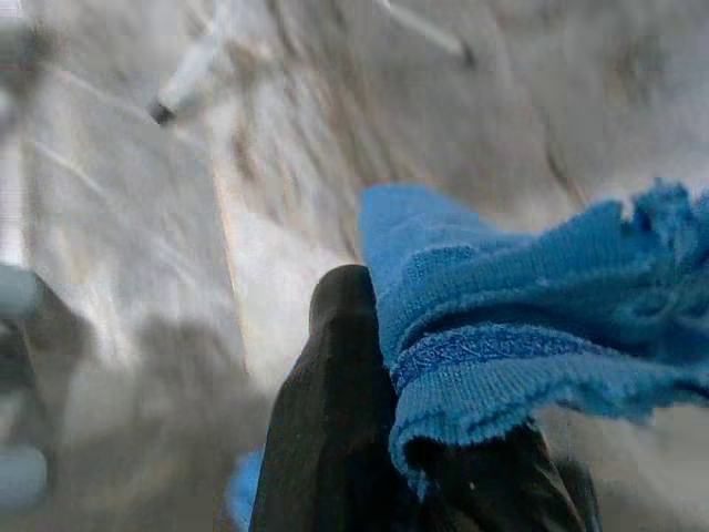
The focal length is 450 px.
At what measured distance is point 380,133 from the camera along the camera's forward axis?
81.8 centimetres

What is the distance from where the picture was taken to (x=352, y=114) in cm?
82.8

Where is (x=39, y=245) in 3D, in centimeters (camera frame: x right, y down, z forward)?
(-51.9, -3.1, 72.1)

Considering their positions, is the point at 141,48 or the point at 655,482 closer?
the point at 655,482

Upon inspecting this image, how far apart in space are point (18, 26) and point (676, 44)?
4.349 ft

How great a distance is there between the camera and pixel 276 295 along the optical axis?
2.315 feet

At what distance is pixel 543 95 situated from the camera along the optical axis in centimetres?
86.8

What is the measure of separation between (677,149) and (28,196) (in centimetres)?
117.2

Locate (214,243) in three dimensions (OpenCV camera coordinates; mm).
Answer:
(-237, -35, 731)

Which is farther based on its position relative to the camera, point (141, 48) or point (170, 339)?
point (141, 48)

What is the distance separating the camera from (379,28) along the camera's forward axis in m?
0.90

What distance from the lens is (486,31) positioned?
0.91m

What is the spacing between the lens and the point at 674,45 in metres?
0.94

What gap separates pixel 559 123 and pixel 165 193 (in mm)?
729

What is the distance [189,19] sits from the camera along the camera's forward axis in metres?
0.89

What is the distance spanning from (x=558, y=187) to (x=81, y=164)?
33.18 inches

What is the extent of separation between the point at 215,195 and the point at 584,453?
70.0 cm

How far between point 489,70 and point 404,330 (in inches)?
36.99

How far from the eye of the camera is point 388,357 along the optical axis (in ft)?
0.20

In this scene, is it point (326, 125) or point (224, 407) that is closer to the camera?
point (224, 407)

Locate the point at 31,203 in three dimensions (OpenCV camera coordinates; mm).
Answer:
(-551, -102, 748)
